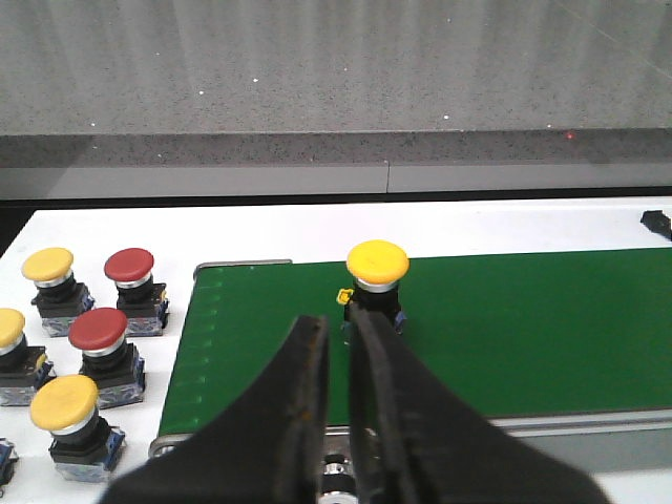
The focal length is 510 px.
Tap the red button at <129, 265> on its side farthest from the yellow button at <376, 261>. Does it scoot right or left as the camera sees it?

Right

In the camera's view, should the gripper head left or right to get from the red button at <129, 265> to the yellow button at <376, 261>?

Right

